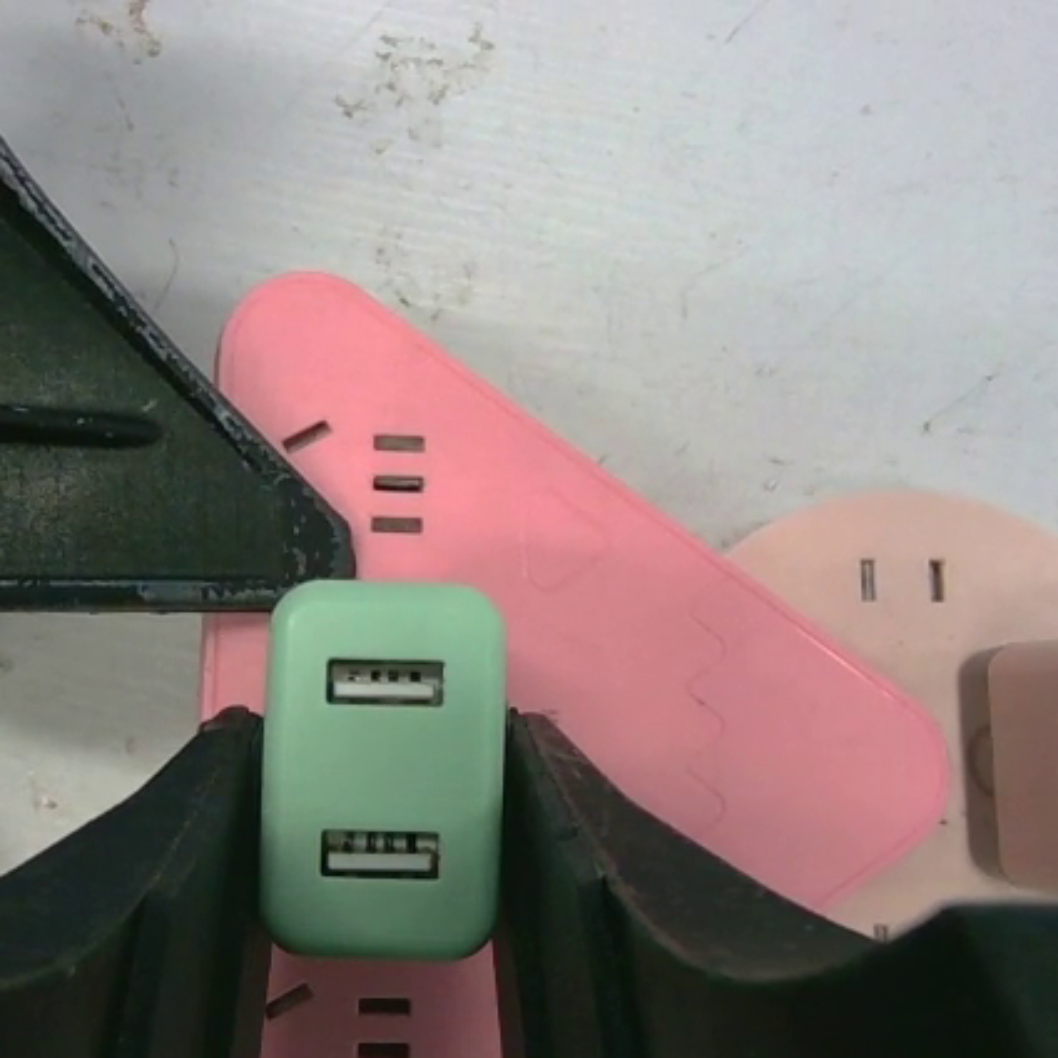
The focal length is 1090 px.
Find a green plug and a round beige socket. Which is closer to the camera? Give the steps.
Green plug: at (382, 728), depth ≈ 11.3 cm
Round beige socket: at (924, 573), depth ≈ 19.7 cm
Compare the depths: 11.3 < 19.7
Closer: green plug
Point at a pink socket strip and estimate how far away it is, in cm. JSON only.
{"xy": [740, 728], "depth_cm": 16.3}
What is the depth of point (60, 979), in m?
0.057
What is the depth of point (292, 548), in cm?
15.4
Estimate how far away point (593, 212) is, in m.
0.240
